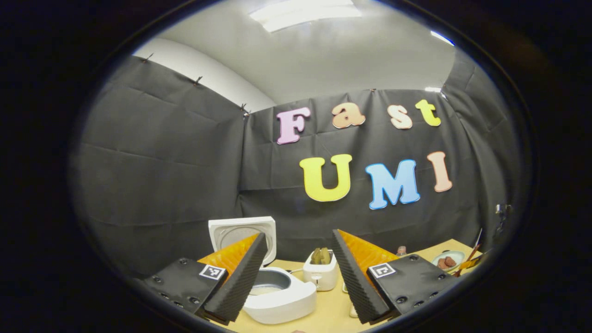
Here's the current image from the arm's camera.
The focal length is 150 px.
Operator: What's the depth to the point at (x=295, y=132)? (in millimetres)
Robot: 1141 mm
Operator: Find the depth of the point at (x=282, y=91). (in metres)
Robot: 2.751 m
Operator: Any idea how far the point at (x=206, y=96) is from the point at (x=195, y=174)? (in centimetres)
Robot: 74.1 cm
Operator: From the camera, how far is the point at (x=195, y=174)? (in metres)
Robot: 0.804 m
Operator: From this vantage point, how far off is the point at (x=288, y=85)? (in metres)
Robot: 2.538 m
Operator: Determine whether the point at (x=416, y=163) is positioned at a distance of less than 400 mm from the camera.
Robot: no
